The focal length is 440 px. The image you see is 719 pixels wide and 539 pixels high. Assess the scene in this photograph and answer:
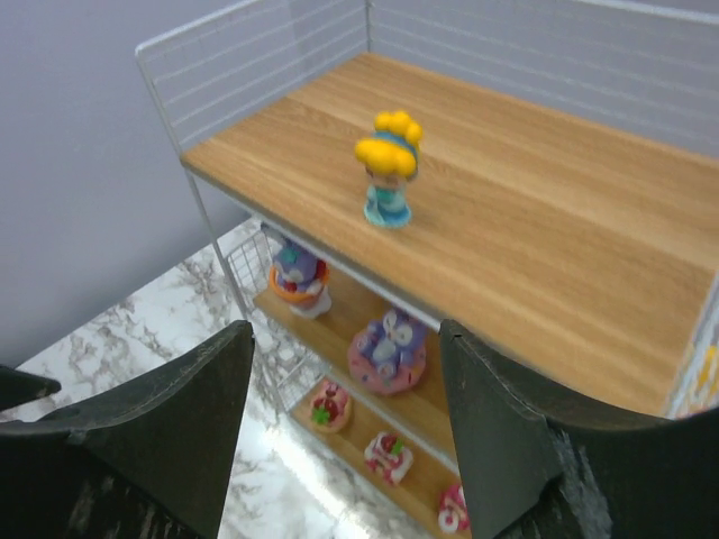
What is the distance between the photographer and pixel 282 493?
537 millimetres

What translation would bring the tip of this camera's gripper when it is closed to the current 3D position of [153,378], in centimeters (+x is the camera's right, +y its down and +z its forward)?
(-3.8, 0.3, -5.6)

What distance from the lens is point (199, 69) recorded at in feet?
0.881

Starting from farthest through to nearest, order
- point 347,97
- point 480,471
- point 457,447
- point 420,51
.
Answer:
point 420,51 > point 347,97 > point 457,447 > point 480,471

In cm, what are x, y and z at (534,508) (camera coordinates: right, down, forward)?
(2.7, 3.7, 6.8)

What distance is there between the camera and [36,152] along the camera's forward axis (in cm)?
58.1

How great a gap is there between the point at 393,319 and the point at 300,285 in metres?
0.083

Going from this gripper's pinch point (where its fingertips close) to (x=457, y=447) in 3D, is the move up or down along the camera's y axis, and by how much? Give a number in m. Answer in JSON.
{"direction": "down", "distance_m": 0.030}

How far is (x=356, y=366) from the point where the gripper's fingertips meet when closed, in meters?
0.202

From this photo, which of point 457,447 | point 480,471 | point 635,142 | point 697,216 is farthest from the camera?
point 635,142

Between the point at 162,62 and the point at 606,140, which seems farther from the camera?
the point at 606,140

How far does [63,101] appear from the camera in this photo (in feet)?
1.883

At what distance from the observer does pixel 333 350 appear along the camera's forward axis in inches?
14.82

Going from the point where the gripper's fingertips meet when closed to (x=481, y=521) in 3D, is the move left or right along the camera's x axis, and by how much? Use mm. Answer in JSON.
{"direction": "right", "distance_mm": 33}

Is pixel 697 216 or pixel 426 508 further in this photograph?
pixel 426 508

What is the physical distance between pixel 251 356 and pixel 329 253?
0.312 feet

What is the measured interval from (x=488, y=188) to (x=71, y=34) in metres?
0.582

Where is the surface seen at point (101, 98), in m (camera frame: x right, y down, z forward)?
(-0.362, -0.241, 0.604)

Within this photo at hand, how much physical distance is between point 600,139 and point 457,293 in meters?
0.158

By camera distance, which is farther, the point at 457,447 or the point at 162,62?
the point at 162,62

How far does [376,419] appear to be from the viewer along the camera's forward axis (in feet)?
1.892

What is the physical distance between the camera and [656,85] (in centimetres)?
25.5

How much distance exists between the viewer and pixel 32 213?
615 mm

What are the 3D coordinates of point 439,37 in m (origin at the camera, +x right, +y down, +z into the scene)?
(0.058, -0.175, 0.327)

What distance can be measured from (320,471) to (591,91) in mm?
498

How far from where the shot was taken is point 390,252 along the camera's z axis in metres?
0.220

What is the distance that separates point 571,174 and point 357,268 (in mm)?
138
